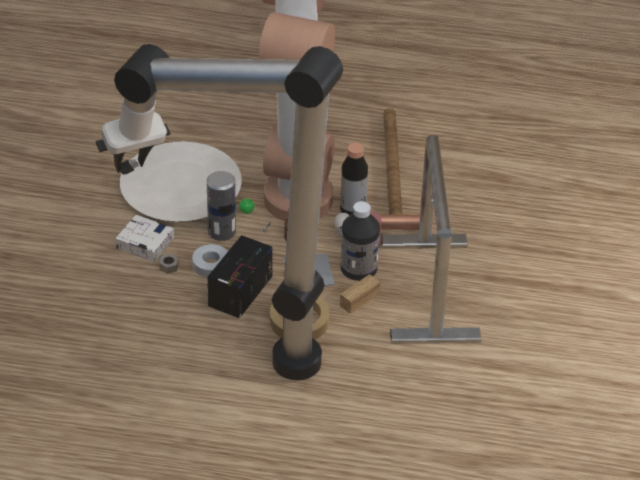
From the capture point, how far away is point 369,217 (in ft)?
10.782

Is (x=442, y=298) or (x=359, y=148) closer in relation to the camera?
(x=442, y=298)

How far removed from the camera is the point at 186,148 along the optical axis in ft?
11.815

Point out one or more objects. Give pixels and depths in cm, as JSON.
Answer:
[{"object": "plate", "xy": [175, 180], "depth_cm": 354.3}, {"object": "box", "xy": [240, 276], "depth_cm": 324.6}]

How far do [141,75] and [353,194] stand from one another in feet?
2.423

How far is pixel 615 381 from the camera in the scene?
3183 mm

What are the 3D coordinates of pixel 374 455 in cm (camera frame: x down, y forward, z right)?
(35.8, 304.8, 9.1)

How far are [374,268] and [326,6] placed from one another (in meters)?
0.846

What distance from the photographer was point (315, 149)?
9.284ft

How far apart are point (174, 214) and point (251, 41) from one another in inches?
22.76

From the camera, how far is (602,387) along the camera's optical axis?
10.406ft

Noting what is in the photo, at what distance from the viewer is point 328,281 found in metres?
3.345

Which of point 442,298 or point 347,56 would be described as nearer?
point 442,298

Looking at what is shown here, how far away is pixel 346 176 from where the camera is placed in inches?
134.58

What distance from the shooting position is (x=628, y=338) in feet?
10.695

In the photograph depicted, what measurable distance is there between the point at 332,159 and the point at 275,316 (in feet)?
1.229

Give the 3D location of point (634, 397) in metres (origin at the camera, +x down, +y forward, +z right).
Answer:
(0.271, 3.156, 0.541)

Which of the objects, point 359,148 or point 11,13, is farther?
point 11,13
